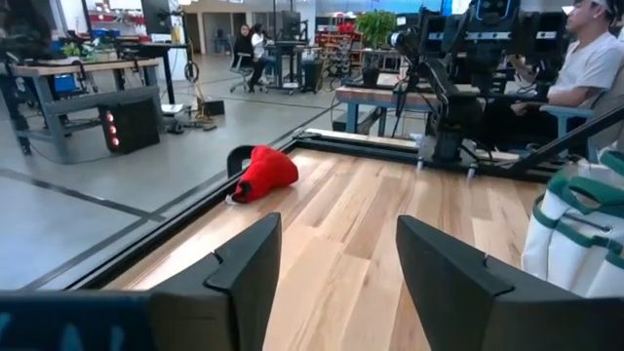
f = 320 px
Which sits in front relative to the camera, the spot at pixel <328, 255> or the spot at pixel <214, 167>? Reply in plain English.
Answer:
Of the two, the spot at pixel <328, 255> and the spot at pixel <214, 167>, the one nearest the camera is the spot at pixel <328, 255>.
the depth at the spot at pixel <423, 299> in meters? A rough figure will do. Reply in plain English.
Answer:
From the lens, the spot at pixel <423, 299> is about 0.09 m away.
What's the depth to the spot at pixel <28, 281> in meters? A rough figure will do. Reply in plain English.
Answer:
The spot at pixel <28, 281> has a depth from the camera of 1.64 m.
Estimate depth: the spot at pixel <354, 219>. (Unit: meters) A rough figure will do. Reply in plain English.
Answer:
The camera sees the spot at pixel <354, 219> at a depth of 0.50 m.
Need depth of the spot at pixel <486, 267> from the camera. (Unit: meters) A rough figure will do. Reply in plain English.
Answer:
The spot at pixel <486, 267> appears at a camera distance of 0.07 m.
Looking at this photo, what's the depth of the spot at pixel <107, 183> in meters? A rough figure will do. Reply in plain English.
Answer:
In camera coordinates, the spot at pixel <107, 183> has a depth of 2.71 m.
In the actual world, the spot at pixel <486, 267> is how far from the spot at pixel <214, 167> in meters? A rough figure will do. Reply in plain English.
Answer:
As the crow flies, the spot at pixel <486, 267> to the spot at pixel <214, 167> is 3.19 m.
